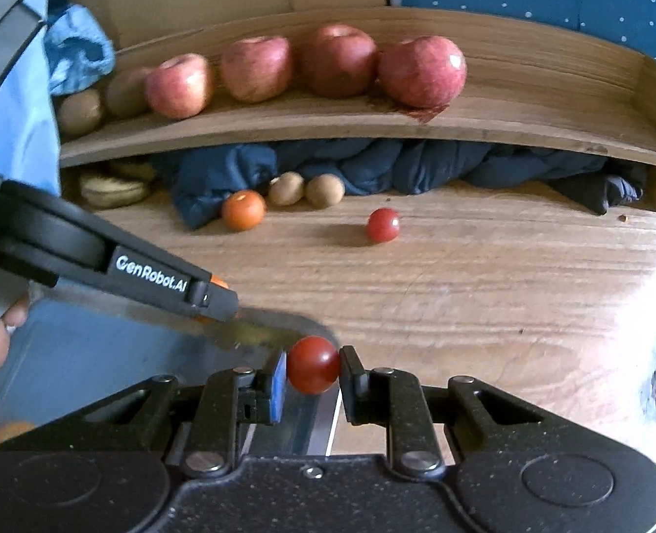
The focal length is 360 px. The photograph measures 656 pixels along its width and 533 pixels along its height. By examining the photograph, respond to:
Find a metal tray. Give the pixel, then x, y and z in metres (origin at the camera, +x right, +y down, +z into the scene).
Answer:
[259, 336], at (-0.041, 0.042, 0.215)

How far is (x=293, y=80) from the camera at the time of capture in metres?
0.293

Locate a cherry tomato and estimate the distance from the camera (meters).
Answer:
[311, 364], 0.137 meters

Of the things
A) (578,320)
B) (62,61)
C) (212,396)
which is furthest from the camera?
(62,61)

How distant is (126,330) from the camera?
0.228 metres

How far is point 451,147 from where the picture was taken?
268mm

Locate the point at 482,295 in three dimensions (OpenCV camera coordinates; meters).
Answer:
(0.102, 0.019, 0.227)

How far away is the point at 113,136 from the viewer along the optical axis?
0.977ft

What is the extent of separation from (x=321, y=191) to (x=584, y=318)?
0.715 ft

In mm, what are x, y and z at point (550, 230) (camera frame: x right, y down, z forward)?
(182, -30, 259)

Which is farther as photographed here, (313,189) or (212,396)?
(313,189)

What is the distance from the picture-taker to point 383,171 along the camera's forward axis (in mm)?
292

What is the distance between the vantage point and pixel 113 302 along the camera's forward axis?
23.6 cm

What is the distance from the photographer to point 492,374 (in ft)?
0.627

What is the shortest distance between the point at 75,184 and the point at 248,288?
28.0 centimetres

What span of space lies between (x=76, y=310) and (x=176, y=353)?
0.361 ft

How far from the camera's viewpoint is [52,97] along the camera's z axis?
0.925ft

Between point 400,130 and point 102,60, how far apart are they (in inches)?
11.85
